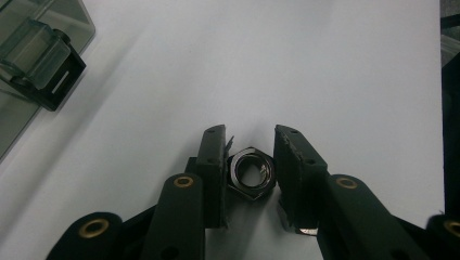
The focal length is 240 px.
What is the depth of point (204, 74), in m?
0.129
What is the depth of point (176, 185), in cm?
6.6
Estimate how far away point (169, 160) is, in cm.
11.0
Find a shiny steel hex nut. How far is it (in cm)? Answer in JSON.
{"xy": [250, 173], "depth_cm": 9.9}
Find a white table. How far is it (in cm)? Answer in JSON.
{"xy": [271, 65], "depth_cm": 13.8}
